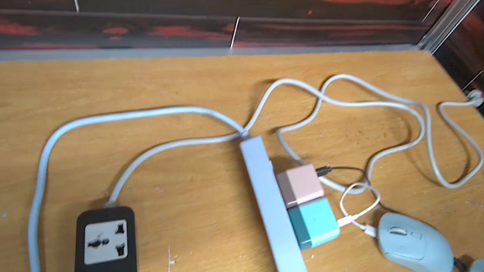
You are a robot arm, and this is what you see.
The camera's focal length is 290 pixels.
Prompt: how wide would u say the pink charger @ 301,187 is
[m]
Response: Maybe 0.044 m.

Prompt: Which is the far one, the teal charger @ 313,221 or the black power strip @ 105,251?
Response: The more distant is the teal charger.

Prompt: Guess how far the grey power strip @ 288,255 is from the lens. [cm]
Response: About 28.8 cm.

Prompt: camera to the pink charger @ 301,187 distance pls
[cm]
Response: Looks like 31.8 cm.

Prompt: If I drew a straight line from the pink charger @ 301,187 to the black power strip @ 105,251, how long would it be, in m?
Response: I'd say 0.196 m.

